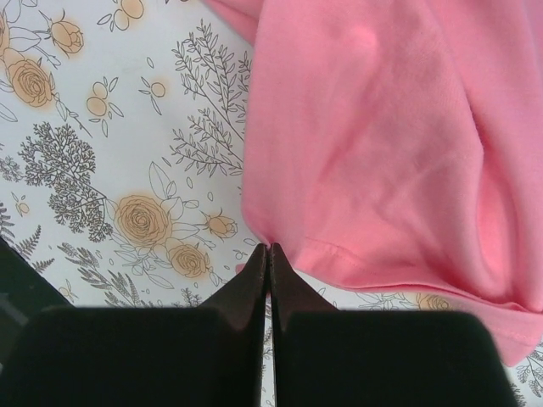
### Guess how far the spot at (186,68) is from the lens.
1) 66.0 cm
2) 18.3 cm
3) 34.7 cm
2

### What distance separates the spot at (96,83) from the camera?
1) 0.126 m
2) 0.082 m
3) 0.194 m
3

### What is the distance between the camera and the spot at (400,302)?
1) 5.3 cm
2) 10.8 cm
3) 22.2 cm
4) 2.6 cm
3

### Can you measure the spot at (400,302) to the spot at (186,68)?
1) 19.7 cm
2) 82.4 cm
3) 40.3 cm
1

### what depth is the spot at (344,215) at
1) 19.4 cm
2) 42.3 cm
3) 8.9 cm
1

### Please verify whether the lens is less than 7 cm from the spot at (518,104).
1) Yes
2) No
2

